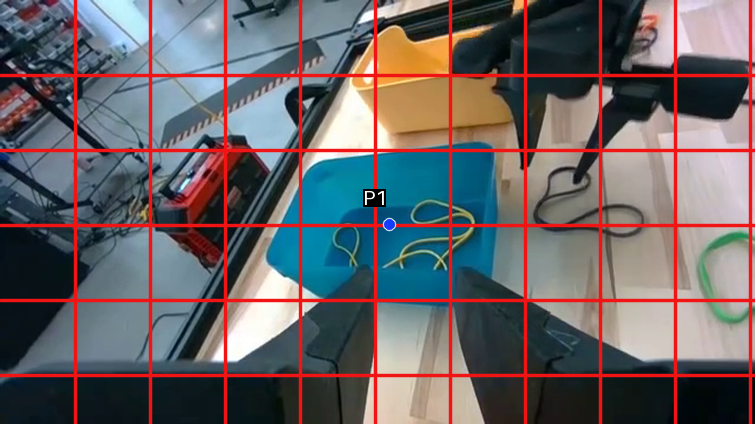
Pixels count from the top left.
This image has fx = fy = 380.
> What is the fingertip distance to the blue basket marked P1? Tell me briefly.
About 10.9 inches.
